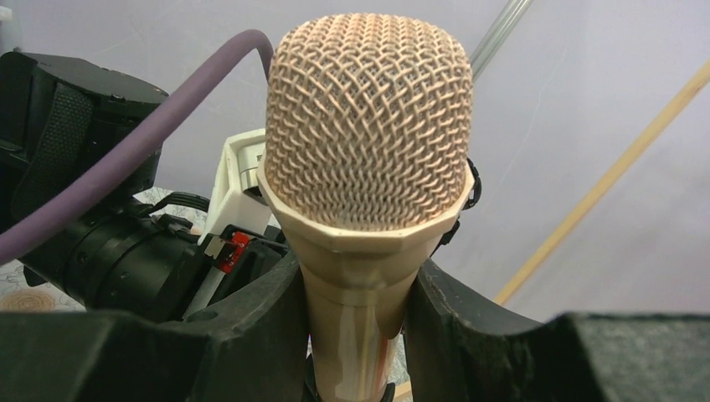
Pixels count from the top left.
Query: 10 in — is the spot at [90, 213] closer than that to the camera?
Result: Yes.
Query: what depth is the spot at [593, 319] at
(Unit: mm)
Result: I'd say 33 mm.
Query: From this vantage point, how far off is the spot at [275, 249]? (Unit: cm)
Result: I'd estimate 16.5 cm.
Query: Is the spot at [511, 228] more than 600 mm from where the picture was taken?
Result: Yes.
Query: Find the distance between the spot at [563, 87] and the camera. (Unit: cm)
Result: 69.5 cm, roughly.
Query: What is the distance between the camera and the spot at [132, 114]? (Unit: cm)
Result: Close to 16.7 cm.
